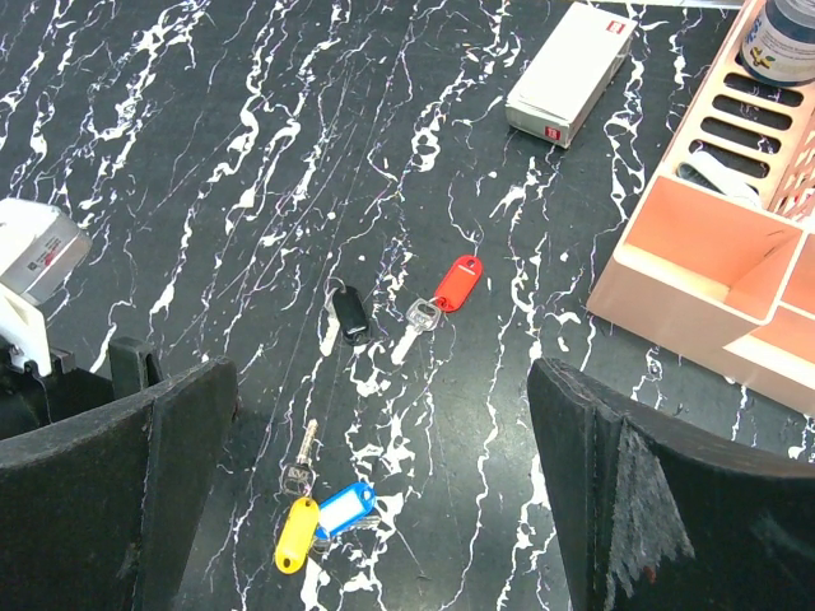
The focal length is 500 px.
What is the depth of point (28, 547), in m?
0.064
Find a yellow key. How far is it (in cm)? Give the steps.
Position in the image: (293, 547)
Endpoints: (285, 571), (309, 498)
Apparent size = sqrt((309 - 285)**2 + (571 - 498)**2) = 77 px
Physical size ~ 4.9 cm
Depth = focal length * physical size / apparent size = 500 * 4.9 / 77 = 31.8 cm
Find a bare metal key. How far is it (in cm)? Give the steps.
Position in the image: (423, 317)
Endpoints: (399, 363), (430, 303)
Apparent size = sqrt((430 - 399)**2 + (363 - 303)**2) = 68 px
Physical size ~ 5.0 cm
Depth = focal length * physical size / apparent size = 500 * 5.0 / 68 = 36.8 cm
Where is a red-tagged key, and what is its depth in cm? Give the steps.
Position in the image: (462, 276)
Endpoints: (442, 308), (475, 257)
Apparent size = sqrt((475 - 442)**2 + (308 - 257)**2) = 61 px
Physical size ~ 4.8 cm
Depth = focal length * physical size / apparent size = 500 * 4.8 / 61 = 39.3 cm
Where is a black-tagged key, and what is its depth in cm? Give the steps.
Position in the image: (347, 302)
Endpoints: (342, 288), (361, 344)
Apparent size = sqrt((361 - 342)**2 + (344 - 288)**2) = 59 px
Physical size ~ 4.6 cm
Depth = focal length * physical size / apparent size = 500 * 4.6 / 59 = 39.0 cm
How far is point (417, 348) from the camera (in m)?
0.367
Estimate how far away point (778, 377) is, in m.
0.293
